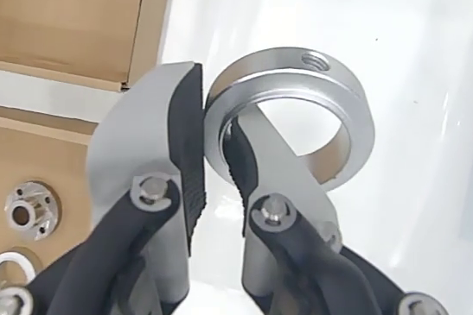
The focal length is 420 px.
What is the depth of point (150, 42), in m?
0.342
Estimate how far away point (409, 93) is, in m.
0.335
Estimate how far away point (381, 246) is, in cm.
34.3
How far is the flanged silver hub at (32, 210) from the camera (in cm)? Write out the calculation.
True size: about 4.6 cm
Opposite edges: (14, 229), (52, 192)
Size in pixels = sqrt((52 - 14)^2 + (229 - 192)^2) = 53 px
Distance = focal length * true size / size in pixels = 420 * 4.6 / 53 = 36.5 cm
